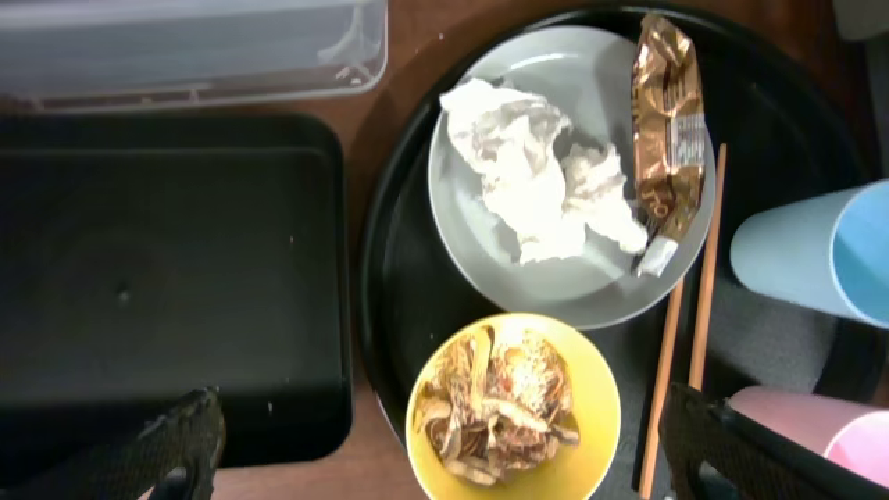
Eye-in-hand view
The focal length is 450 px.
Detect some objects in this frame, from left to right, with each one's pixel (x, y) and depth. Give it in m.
- clear plastic container: [56, 54], 0.207 m
- black rectangular tray: [146, 263], 0.266 m
- crumpled white tissue: [506, 135], 0.264 m
- yellow bowl: [574, 474], 0.263 m
- gray plate: [585, 72], 0.295 m
- crumpled white tissue: [596, 181], 0.298 m
- brown snack wrapper: [670, 131], 0.274 m
- round black tray: [785, 140], 0.320 m
- blue cup: [828, 253], 0.229 m
- pink cup: [853, 436], 0.244 m

